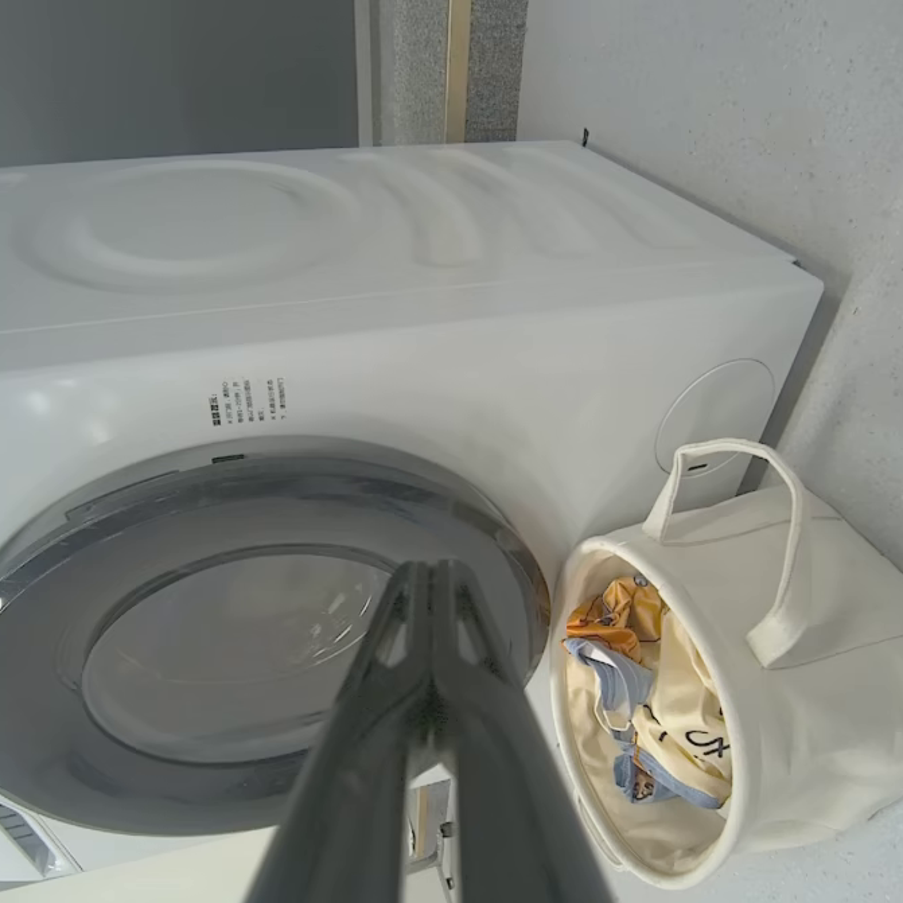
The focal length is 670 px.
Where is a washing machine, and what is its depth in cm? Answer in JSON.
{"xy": [39, 428], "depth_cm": 39.6}
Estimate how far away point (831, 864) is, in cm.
61.7
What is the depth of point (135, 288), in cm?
43.7
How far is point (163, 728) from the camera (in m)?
0.62
